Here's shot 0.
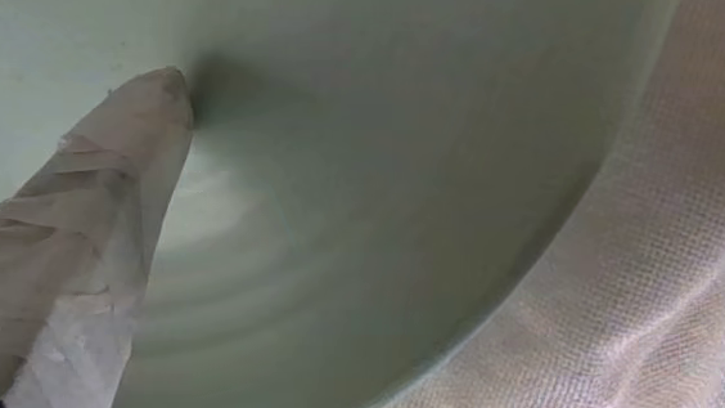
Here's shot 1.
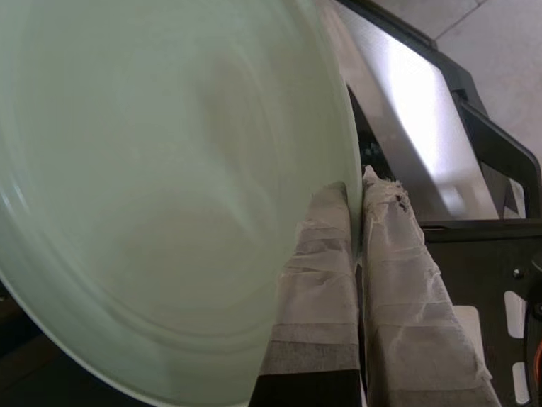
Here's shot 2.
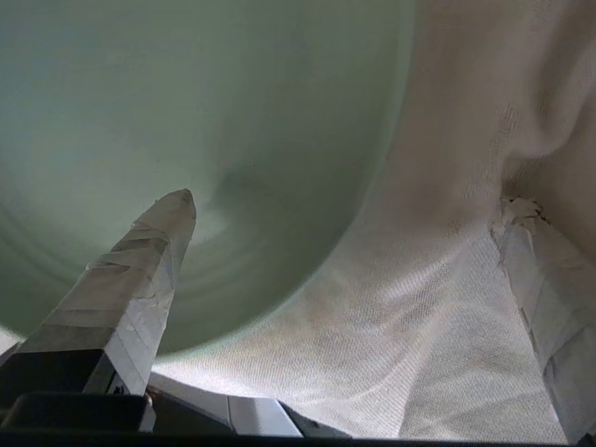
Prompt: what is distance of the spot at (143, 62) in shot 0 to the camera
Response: Approx. 13.0 centimeters

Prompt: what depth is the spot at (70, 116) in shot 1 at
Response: Approx. 22.1 centimeters

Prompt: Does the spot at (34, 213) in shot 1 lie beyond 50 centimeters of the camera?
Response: No

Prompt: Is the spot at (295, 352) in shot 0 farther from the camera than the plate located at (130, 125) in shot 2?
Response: No

